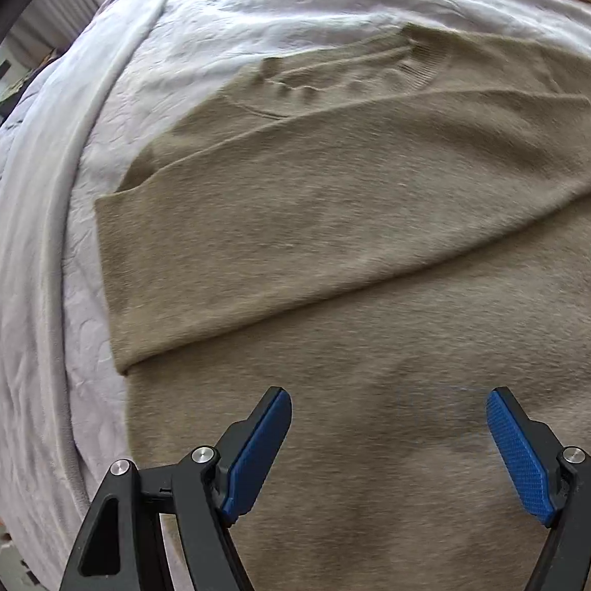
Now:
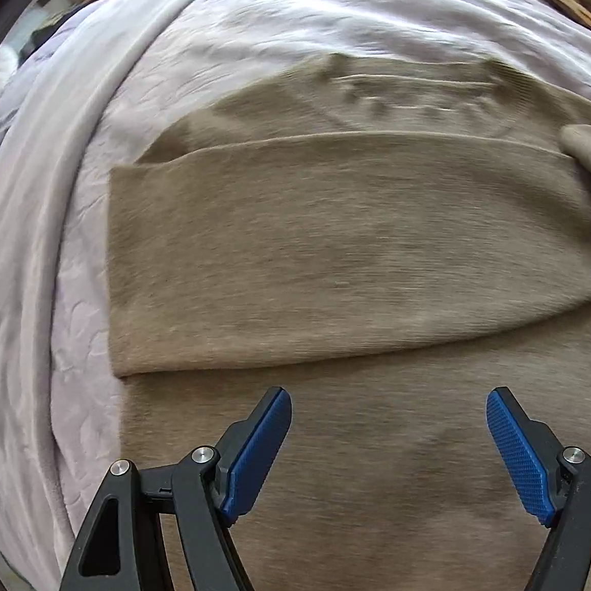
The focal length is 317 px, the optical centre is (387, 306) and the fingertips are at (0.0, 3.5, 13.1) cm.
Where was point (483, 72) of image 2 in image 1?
[401, 38]
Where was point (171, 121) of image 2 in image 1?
[138, 151]
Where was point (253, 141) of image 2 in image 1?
[206, 148]
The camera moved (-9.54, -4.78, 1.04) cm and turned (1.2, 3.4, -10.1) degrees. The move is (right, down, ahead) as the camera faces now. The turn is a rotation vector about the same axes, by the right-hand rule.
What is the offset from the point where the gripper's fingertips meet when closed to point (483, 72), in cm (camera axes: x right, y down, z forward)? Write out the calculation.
Same point in image 1: (401, 38)
Lens distortion: too large to triangulate
Depth by eye ≈ 18.0 cm
Right of the camera ≈ 7.2 cm
Down from the camera ≈ -17.5 cm
Offset = (right, down, depth) - fingertips = (7.2, -17.5, 18.0) - (0.0, 3.5, 13.1) = (7.2, -21.0, 4.9) cm
Between the fingers? no
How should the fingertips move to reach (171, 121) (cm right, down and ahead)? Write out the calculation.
Same point in image 1: (138, 151)
Lens distortion: too large to triangulate
Depth by eye ≈ 16.6 cm
Right of the camera ≈ -16.4 cm
Down from the camera ≈ -14.0 cm
Offset = (right, down, depth) - fingertips = (-16.4, -14.0, 16.6) - (0.0, 3.5, 13.1) = (-16.4, -17.5, 3.5) cm
Between the fingers? no
